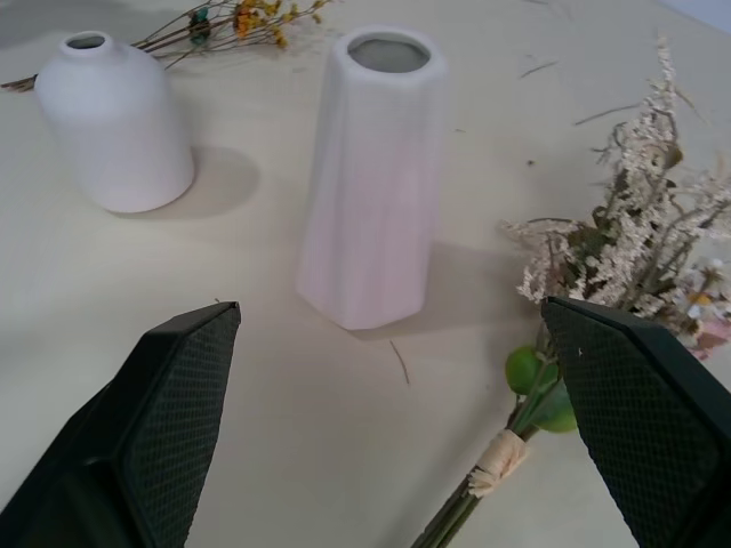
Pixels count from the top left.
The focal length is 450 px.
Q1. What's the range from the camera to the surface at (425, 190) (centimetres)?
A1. about 20.8 centimetres

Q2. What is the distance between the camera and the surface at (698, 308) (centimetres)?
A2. about 18.5 centimetres

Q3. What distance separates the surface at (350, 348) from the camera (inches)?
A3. about 9.7 inches

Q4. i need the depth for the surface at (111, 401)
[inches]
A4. about 2.4 inches

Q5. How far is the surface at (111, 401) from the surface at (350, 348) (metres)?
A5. about 0.189 metres

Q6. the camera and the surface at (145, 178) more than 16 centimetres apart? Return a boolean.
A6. true

